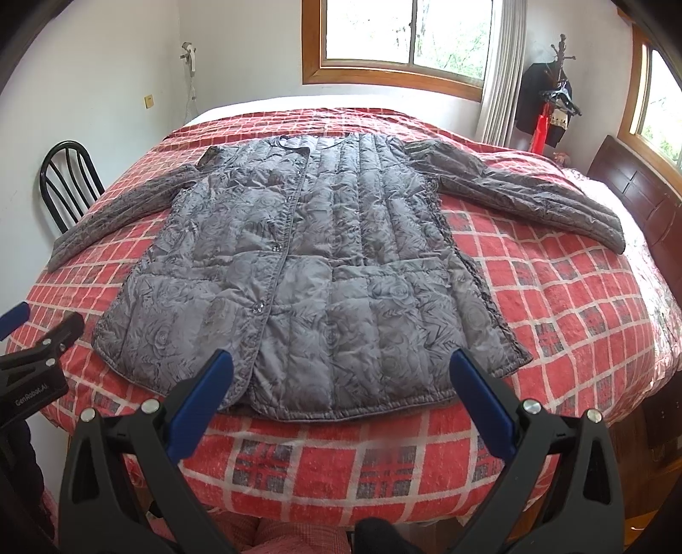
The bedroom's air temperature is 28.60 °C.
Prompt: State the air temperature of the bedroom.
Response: 28.60 °C

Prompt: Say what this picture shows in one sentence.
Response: A padded grey garment lies flat on a red patterned bedspread in a bedroom, with robot grippers in the foreground.

Prompt: i need the depth for the grey quilted jacket @ (315,277)
Measure in cm.
Response: 25.3 centimetres.

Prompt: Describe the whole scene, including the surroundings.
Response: A grey quilted jacket is spread out with its sleeves extended on a bed with a red checked cover. Black gripper arms with blue pads reach in from the bottom and left edges. Behind the bed are white walls, wood-framed windows, a pale curtain, a black chair on the left and a stand with items hanging on it on the right.

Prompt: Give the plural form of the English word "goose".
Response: The plural of "goose" is "geese".

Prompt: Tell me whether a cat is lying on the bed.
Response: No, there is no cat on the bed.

